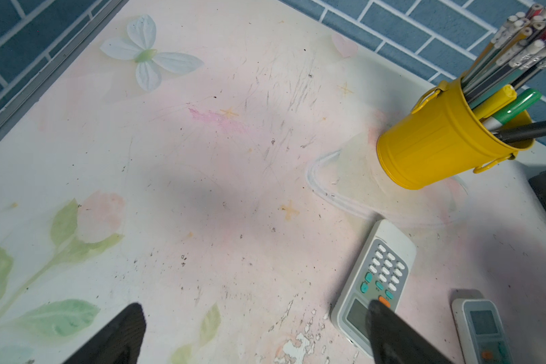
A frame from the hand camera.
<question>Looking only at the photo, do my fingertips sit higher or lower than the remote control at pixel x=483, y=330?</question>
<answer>Higher</answer>
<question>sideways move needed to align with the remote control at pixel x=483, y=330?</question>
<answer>10.8 inches right</answer>
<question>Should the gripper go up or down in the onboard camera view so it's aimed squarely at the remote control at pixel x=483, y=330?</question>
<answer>Down</answer>
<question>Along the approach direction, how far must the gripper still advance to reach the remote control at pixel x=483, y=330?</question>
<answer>~3.9 inches</answer>
